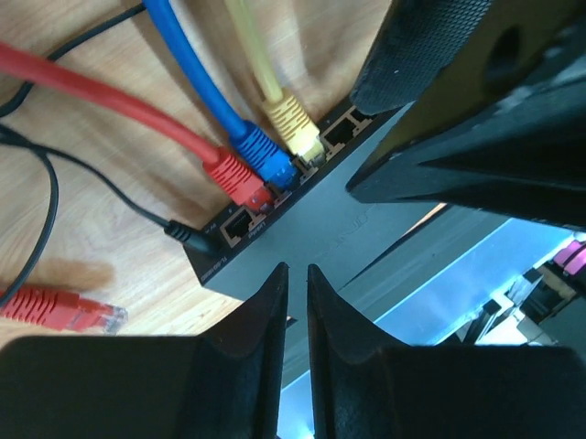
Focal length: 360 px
<question>Determine whether the spot at pixel (36, 321) or the spot at pixel (495, 273) is closer to the camera. Answer in JSON.</question>
<answer>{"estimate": "spot at pixel (36, 321)"}</answer>
<question>Determine whether the spot at pixel (518, 353) or the spot at pixel (361, 186) is closer to the camera. Answer in JSON.</question>
<answer>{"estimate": "spot at pixel (518, 353)"}</answer>
<question>Determine whether the spot at pixel (412, 262) or the spot at pixel (267, 127) is closer to the camera. Answer in JSON.</question>
<answer>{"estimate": "spot at pixel (267, 127)"}</answer>
<question>For this image, determine the depth of the spot at pixel (16, 296). Answer in millimeters. Answer in JSON.</question>
<answer>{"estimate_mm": 126}</answer>
<question>Estimate the true distance between the spot at pixel (412, 262) and the spot at pixel (495, 273). Answer in millimeters. Answer in JSON.</question>
<answer>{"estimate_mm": 324}</answer>
